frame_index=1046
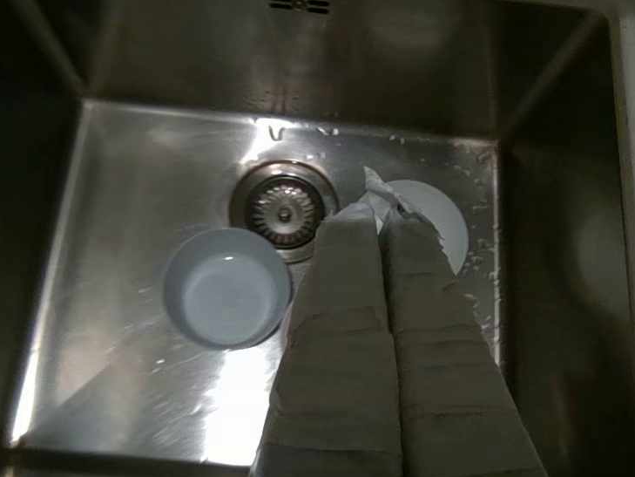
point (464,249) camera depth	60 centimetres
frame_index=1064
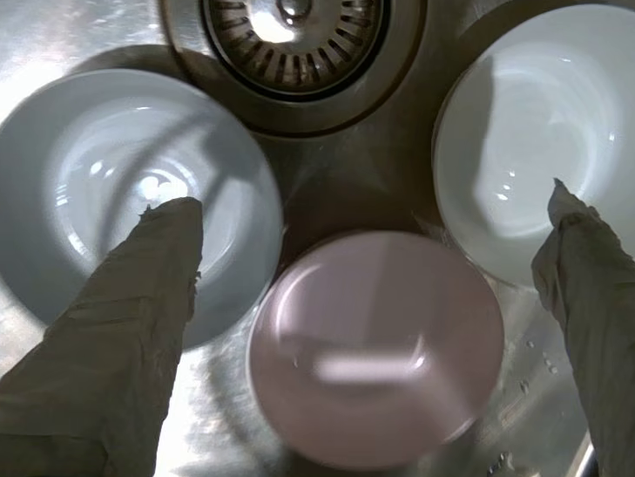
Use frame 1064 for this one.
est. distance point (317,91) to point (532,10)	11 centimetres
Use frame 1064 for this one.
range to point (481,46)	27 centimetres
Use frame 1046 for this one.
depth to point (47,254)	58 centimetres
